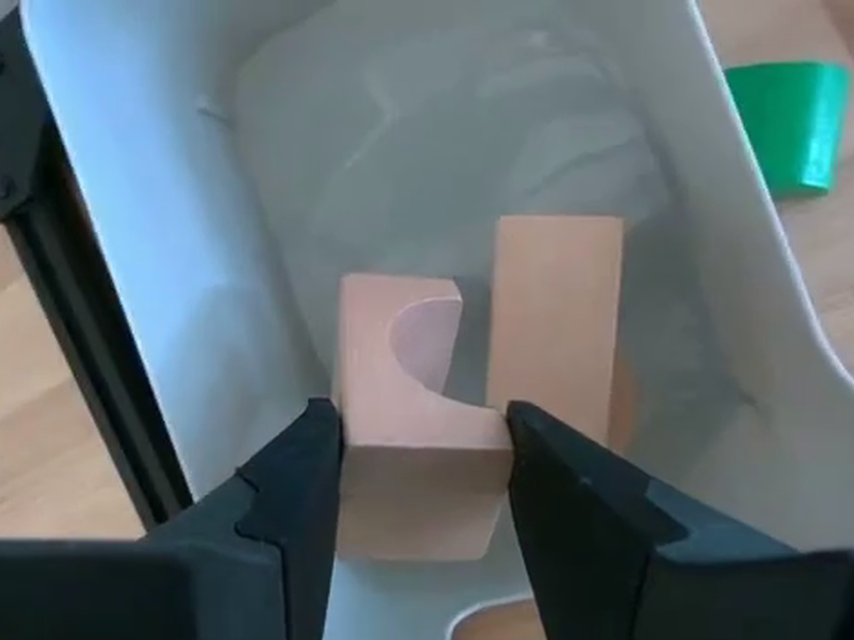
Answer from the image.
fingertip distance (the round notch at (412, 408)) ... 6mm
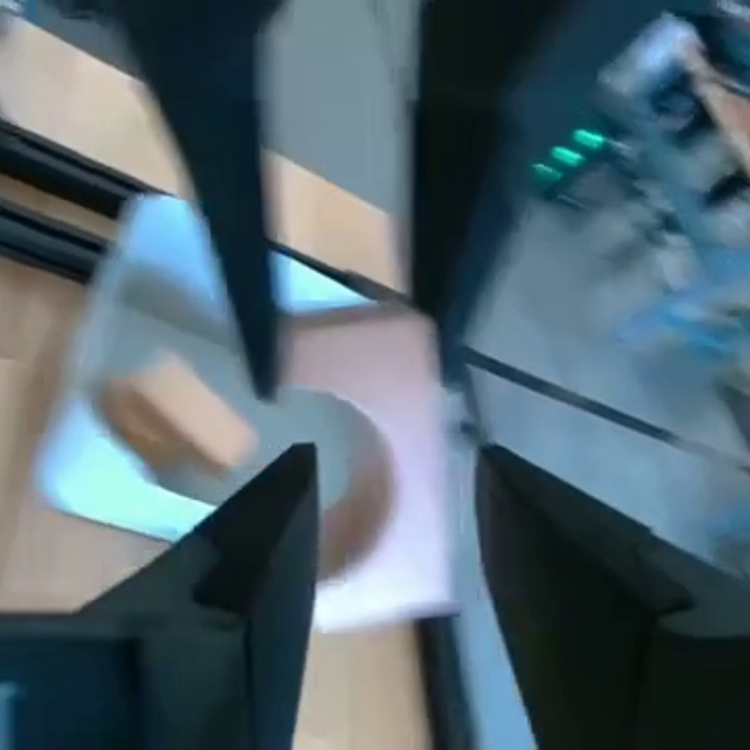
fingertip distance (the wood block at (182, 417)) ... 210mm
